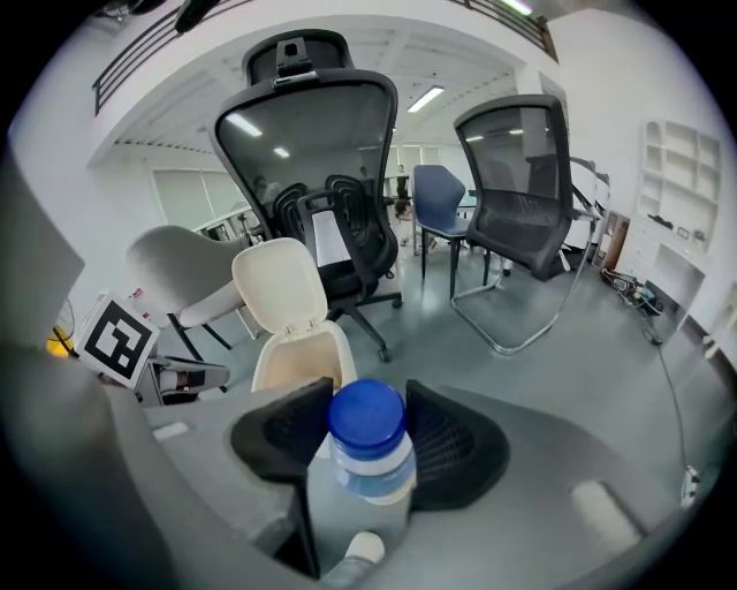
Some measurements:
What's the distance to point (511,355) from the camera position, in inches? Close to 26.3 in.
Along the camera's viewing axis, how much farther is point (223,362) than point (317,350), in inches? Around 14.6 in, I think.
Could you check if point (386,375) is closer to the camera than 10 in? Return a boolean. false
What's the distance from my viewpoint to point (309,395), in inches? Roughly 2.8 in from the viewpoint.
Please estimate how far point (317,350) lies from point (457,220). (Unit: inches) Straight line: 47.2 in.
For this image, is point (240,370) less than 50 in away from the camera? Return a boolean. true
